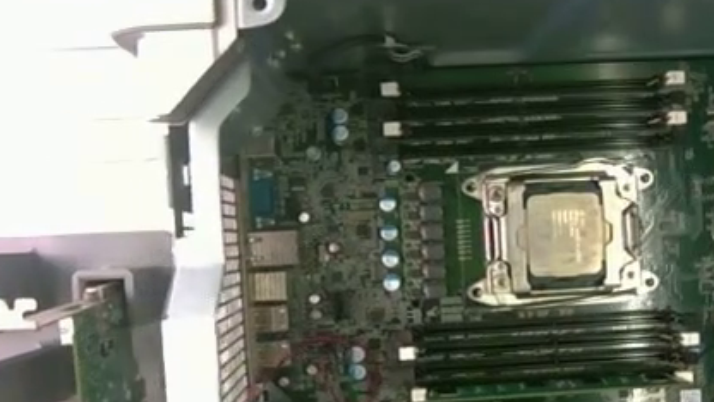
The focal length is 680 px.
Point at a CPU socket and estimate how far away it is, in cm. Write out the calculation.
Position in the image: (562, 224)
Opposite edges: (486, 238), (638, 228)
Span in the image = √((638 − 486)² + (238 − 228)²) = 152 px
Real span ≈ 8.1 cm
Depth = focal length × real span / span in the image = 680 × 8.1 / 152 = 36.2 cm
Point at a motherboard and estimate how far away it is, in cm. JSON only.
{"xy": [496, 258], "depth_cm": 35.5}
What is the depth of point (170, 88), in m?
0.21
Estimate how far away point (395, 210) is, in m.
0.35
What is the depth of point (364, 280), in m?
0.36
